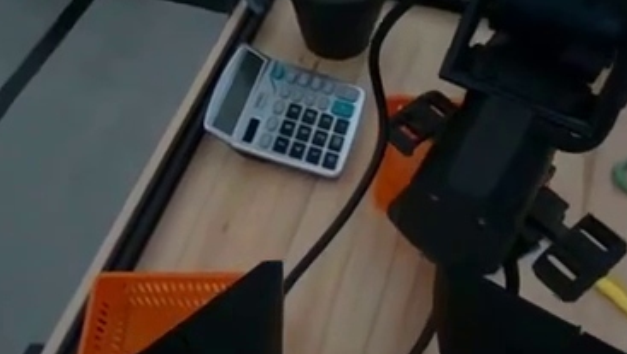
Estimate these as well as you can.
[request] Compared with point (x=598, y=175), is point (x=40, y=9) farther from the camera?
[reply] Yes
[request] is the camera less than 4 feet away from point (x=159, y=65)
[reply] No
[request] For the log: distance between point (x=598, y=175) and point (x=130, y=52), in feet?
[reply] 5.0 feet
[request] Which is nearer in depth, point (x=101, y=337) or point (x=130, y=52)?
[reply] Point (x=101, y=337)
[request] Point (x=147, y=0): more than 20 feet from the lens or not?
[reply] No
